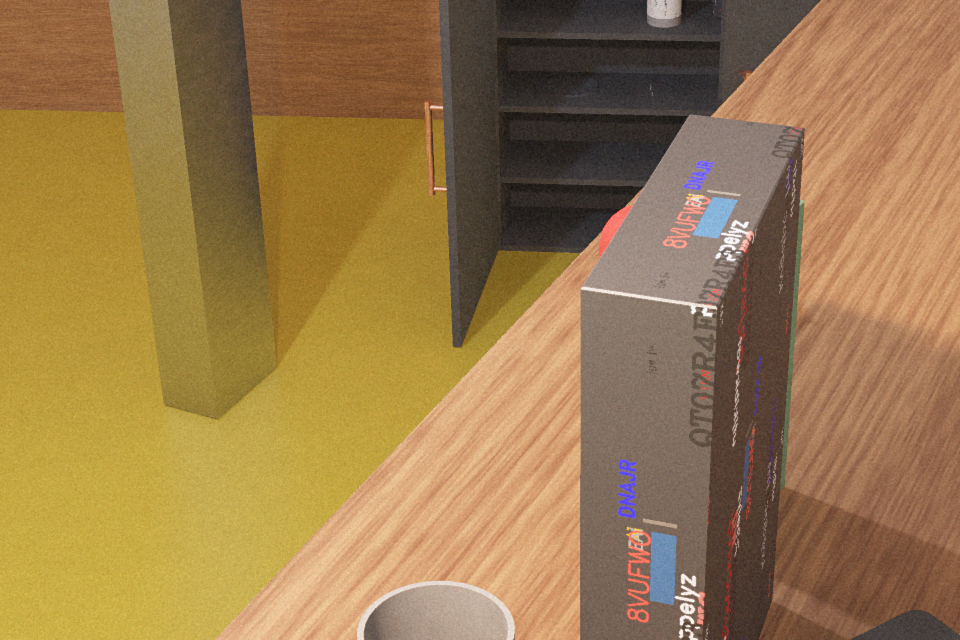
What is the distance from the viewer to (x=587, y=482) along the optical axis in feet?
2.592

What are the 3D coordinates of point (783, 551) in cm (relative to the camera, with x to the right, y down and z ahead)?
(17.8, 13.5, 105.8)

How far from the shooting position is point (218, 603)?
2.397m

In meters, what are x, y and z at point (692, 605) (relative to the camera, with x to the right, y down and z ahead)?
(0.094, 0.127, 0.804)

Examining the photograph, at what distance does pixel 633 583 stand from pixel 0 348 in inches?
92.23

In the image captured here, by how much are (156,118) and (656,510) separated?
1876 mm

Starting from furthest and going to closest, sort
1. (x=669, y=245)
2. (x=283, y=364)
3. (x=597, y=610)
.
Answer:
(x=283, y=364), (x=597, y=610), (x=669, y=245)

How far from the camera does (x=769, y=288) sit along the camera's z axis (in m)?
0.844

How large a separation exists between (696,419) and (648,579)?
91 millimetres

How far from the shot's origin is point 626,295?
737mm

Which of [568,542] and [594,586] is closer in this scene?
[594,586]

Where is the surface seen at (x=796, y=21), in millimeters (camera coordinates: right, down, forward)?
(499, -470, 2849)

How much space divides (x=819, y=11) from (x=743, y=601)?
1028 mm

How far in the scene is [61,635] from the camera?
235.0cm

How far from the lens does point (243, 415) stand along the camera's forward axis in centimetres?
279.1

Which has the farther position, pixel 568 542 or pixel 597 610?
pixel 568 542

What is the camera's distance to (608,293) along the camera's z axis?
29.10 inches

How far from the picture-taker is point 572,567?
105.0 cm

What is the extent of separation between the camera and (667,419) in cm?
76.0

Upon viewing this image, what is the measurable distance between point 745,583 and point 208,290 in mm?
1855

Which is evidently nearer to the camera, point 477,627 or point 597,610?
point 597,610

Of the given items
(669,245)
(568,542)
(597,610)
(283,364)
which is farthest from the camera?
(283,364)

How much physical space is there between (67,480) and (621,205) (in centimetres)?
119.2
